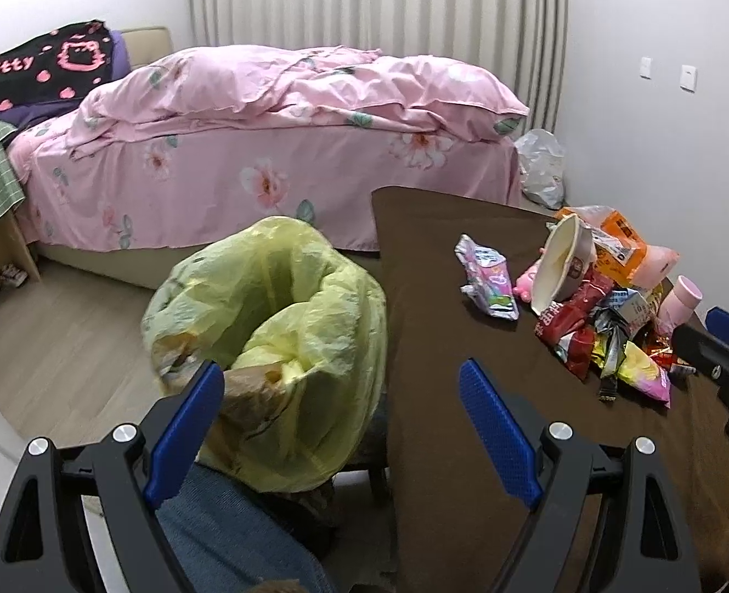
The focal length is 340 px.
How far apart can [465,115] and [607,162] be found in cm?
128.7

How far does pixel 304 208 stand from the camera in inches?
25.78

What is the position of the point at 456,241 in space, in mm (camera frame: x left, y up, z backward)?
(-108, 64, -384)

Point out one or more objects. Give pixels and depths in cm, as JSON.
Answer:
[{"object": "denim-clad leg", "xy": [239, 541], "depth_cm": 19.1}, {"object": "floor", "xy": [58, 343], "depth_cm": 78.1}, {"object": "yellow-lined bin", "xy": [272, 333], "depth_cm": 28.3}, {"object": "paper bowl", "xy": [560, 261], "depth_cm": 27.8}, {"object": "bed", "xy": [261, 146], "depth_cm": 58.7}]

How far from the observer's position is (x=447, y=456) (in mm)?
189

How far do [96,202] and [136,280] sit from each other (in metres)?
0.305

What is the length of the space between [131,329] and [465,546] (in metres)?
1.074

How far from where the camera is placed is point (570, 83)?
1.511 m

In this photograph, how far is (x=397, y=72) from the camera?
19.89 inches

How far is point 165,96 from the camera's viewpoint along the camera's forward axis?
534 mm

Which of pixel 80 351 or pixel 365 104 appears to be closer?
pixel 365 104

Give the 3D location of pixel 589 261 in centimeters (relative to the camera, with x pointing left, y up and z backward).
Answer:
(-23.8, 3.3, -29.7)

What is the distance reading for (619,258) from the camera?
0.271 meters

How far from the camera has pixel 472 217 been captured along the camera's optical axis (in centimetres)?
44.9

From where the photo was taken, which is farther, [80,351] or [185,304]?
[80,351]

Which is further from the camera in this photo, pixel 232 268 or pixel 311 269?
pixel 311 269

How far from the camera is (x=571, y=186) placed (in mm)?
1612

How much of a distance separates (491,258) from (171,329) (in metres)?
0.319
